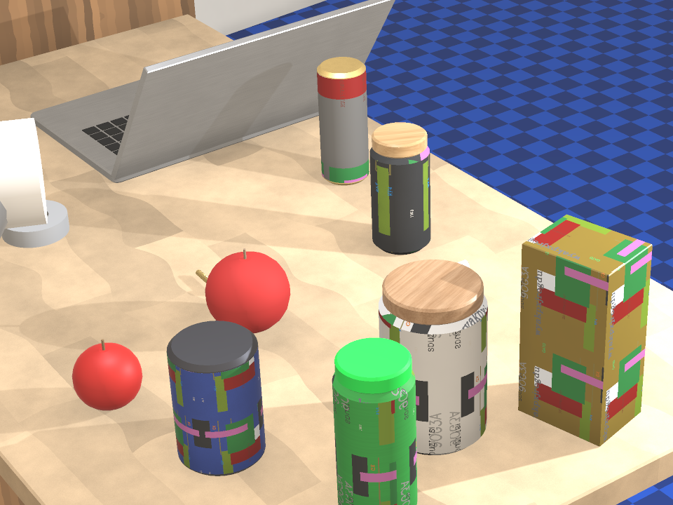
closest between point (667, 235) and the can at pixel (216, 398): the can at pixel (216, 398)
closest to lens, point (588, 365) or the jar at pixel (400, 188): point (588, 365)
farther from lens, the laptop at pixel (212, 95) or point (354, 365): the laptop at pixel (212, 95)
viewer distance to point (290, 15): 4.59 m
